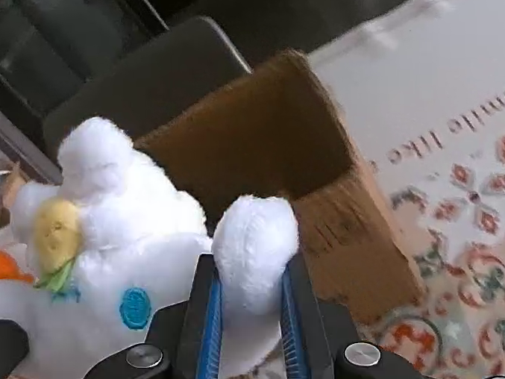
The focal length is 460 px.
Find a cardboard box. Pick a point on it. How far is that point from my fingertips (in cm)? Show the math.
Where the fingertips would meet: pixel (252, 274), depth ~ 12.9 cm
Cardboard box: pixel (268, 134), depth ~ 38.3 cm
Forward = object depth - fingertip depth = 38.3 - 12.9 = 25.4 cm
Right of the fingertips ~ 1.6 cm
Down from the fingertips ~ -4.8 cm
Distance = sqrt(forward**2 + right**2 + down**2) = sqrt(25.4**2 + 1.6**2 + (-4.8)**2) = 25.9 cm
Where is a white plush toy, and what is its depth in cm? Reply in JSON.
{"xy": [111, 242], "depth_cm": 14.1}
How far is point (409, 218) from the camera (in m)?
0.372
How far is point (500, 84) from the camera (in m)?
0.410
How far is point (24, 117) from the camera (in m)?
1.742
